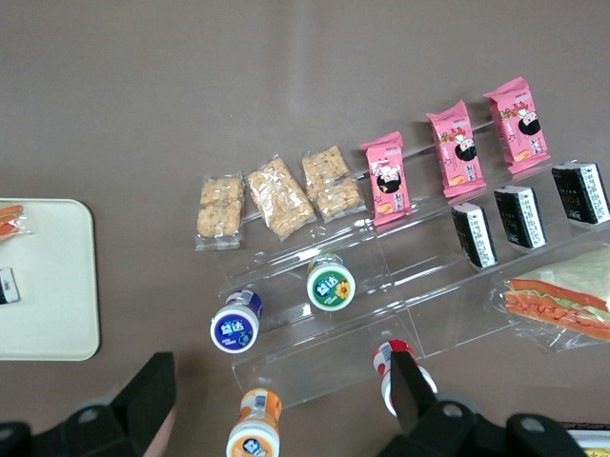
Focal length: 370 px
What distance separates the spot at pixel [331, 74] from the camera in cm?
About 55.4 cm from the camera.
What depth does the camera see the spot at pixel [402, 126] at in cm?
The depth is 56.4 cm.
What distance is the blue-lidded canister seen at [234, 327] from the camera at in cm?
It's about 42.7 cm away.
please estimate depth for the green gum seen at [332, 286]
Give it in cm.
Estimated at 42.3 cm.
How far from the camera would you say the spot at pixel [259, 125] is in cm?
The spot at pixel [259, 125] sits about 56.3 cm away.
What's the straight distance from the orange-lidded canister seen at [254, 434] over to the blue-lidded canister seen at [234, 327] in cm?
That's roughly 11.5 cm.
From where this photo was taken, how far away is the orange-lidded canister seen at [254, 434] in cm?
Roughly 37.7 cm from the viewpoint.
